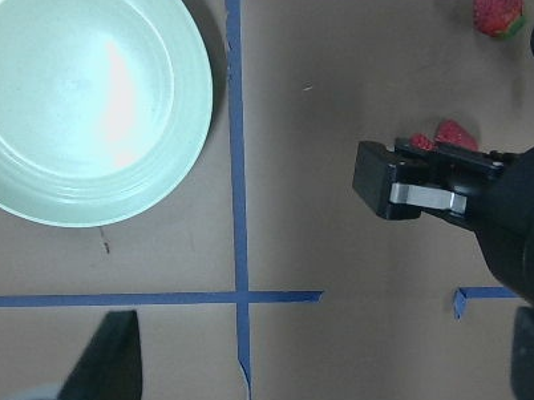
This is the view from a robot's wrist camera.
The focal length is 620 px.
(1) Lining up with the mint-green plate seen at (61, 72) — what's the left/right and up/down move for the gripper? No need to be exact. Say it as you would aloud.
Solution: Left seventeen centimetres, then up five centimetres.
(2) Project the fingertip-to-mint-green plate vector onto the approach axis: how long is it? No need to be exact. Say it as you would aloud.
Solution: Twenty-eight centimetres.
